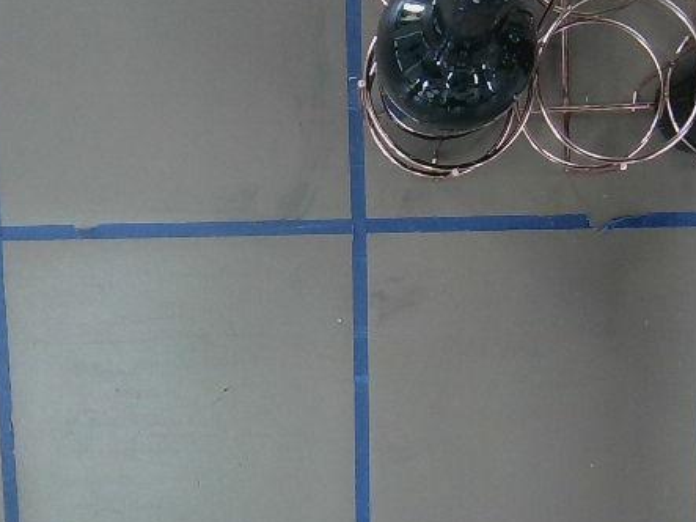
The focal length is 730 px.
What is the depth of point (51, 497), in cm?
50.5
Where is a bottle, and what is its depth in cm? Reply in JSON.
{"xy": [456, 33], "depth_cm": 27.4}
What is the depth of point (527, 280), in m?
0.487
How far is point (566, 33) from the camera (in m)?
0.466
